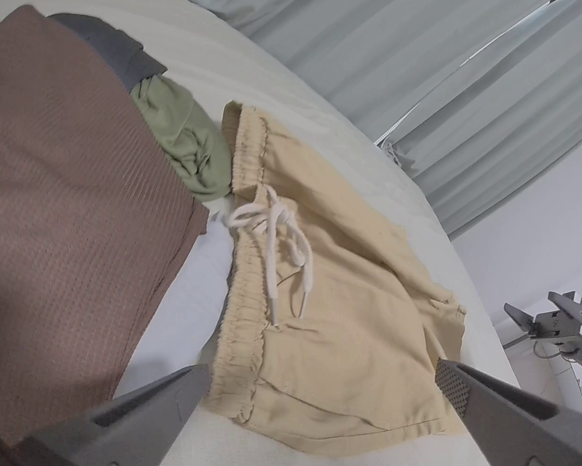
- i need the depth for point (297, 30)
- It's 85.2 centimeters away.
- What distance separates point (492, 168) from the camera?
- 138.5 centimeters, roughly.
- How far does point (472, 81) lie from the point of view of this shot?
- Estimated at 96.9 centimeters.
- Which is the far one, point (261, 356) or point (514, 107)?
- Point (514, 107) is further away.
